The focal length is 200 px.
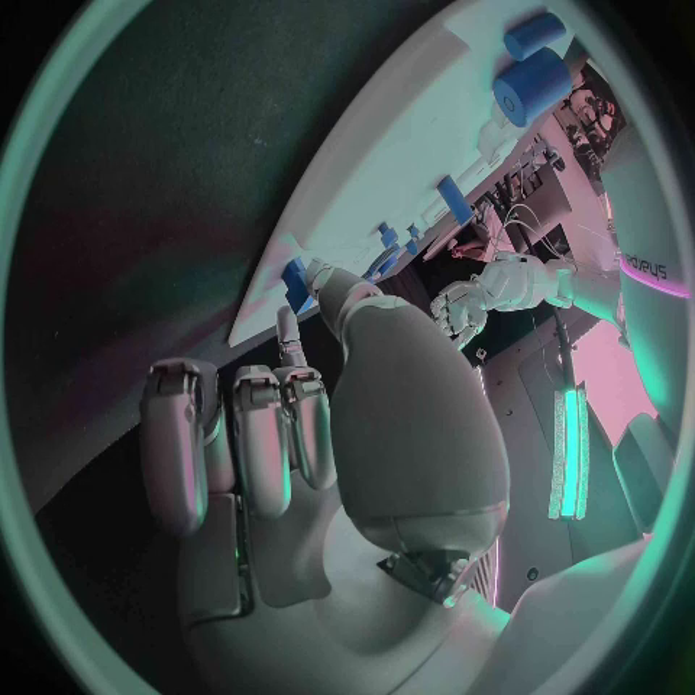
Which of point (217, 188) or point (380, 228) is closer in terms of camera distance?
point (217, 188)

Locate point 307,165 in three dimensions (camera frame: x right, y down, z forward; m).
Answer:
(-0.016, -0.067, 0.075)

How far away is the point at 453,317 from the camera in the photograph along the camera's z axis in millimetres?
402

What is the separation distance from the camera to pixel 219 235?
72 millimetres

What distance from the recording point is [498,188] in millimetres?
588

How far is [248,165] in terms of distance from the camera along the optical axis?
0.06 meters

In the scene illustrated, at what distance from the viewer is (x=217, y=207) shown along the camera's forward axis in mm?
60

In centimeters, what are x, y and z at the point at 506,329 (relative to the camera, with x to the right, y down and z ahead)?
(234.1, -20.3, 219.6)

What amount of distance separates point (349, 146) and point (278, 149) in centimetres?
2.8

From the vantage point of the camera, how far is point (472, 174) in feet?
0.60

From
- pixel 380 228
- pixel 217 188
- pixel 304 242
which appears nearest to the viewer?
pixel 217 188

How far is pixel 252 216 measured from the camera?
78 mm

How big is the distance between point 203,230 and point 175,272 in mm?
22

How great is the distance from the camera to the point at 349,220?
0.327 ft

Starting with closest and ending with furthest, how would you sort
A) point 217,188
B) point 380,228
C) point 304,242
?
point 217,188
point 304,242
point 380,228

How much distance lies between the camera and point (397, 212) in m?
0.14

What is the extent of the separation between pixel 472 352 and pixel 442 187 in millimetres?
3013

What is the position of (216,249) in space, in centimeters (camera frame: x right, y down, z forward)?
(-6.0, -3.7, 7.8)

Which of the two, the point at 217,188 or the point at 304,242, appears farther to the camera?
the point at 304,242

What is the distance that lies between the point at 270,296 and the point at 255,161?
0.10 m
